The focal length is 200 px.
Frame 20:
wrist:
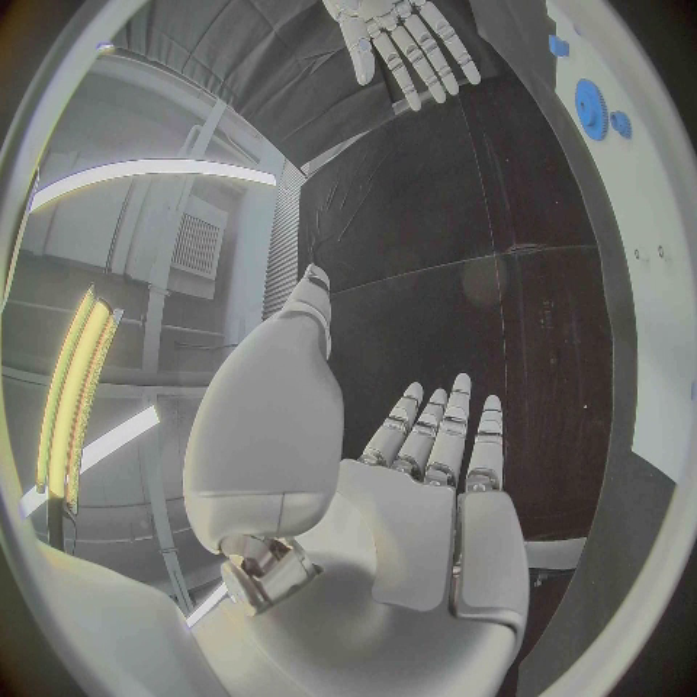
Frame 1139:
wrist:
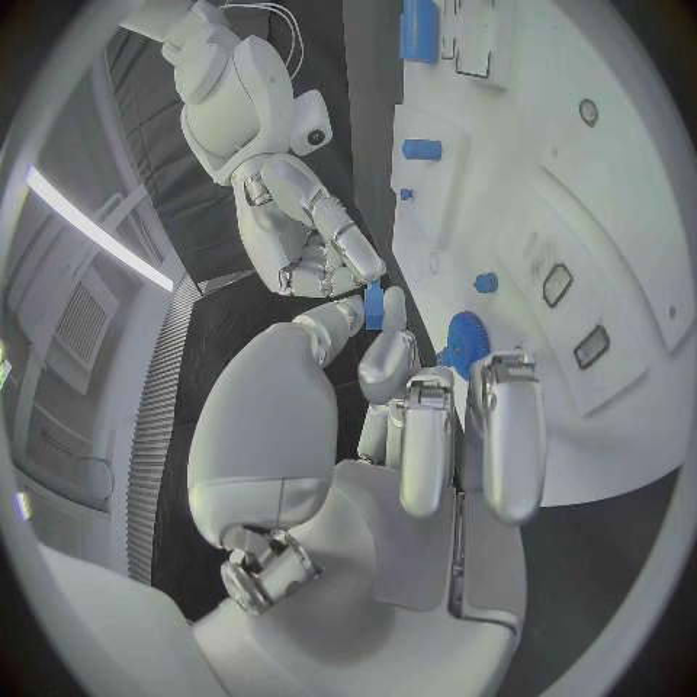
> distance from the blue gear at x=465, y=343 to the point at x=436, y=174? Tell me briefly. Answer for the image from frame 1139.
Roughly 5.9 in.
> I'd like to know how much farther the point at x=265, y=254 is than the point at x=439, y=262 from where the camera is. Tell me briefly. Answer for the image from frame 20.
Roughly 36.4 in.
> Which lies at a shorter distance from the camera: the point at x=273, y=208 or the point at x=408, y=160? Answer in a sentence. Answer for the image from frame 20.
The point at x=408, y=160 is nearer the lens.
